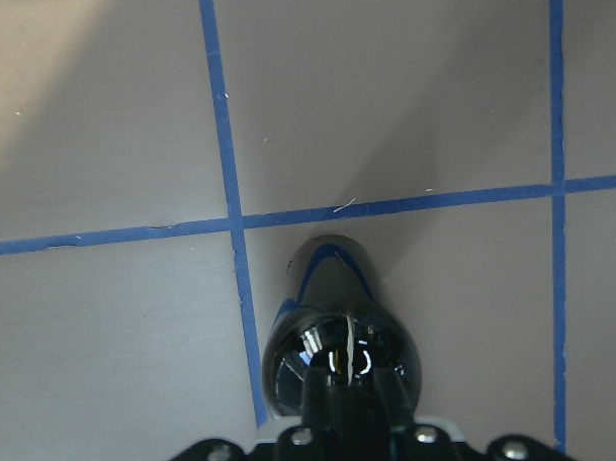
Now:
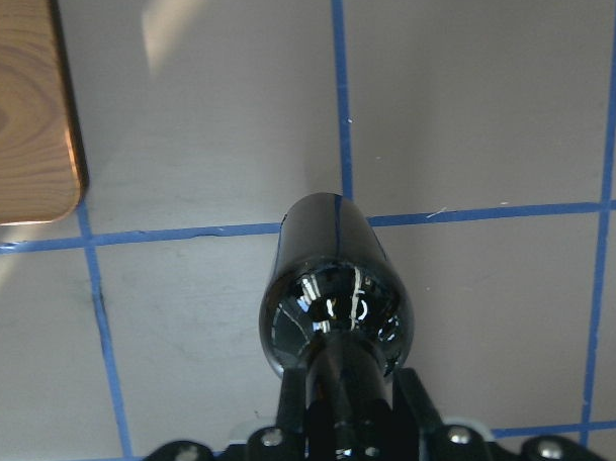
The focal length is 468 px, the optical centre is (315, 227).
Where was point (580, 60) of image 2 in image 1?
[507, 5]
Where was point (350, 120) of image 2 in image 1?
[227, 95]
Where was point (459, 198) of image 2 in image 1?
[372, 186]
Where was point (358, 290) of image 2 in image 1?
moved
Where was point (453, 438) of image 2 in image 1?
on the gripper
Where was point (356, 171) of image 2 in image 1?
[240, 157]
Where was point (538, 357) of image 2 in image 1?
[492, 384]
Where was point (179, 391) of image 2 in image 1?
[46, 442]
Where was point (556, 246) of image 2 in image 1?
[501, 242]
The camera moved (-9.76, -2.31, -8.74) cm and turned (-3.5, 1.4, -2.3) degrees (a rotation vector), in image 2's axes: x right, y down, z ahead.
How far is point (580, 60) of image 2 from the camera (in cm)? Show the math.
Same point in image 1: (507, 5)
Lens distortion: small
With the camera's turn undone = (507, 5) rotated by (3.5, -1.4, 2.3) degrees = (509, -21)
Shift in y = -21 − 60 = -81 px
Pixels from centre = -21 − 227 = -248 px
Depth = (focal length × move down − pixels from centre × move ahead) ÷ shift = (468 × (-2.31) − (-248) × (-8.74)) ÷ (-81) = (-1081.08 − 2167.52) ÷ (-81) = -3248.6 ÷ (-81) = 40.1 cm
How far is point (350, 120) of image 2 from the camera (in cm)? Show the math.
Same point in image 1: (227, 95)
Lens distortion: small
With the camera's turn undone = (227, 95) rotated by (3.5, -1.4, 2.3) degrees = (219, 59)
Shift in x = 219 − 350 = -131 px
Pixels from centre = 219 − 315 = -96 px
Depth = (focal length × move right − pixels from centre × move ahead) ÷ shift = (468 × (-9.76) − (-96) × (-8.74)) ÷ (-131) = (-4567.68 − 839.04) ÷ (-131) = -5406.72 ÷ (-131) = 41.3 cm
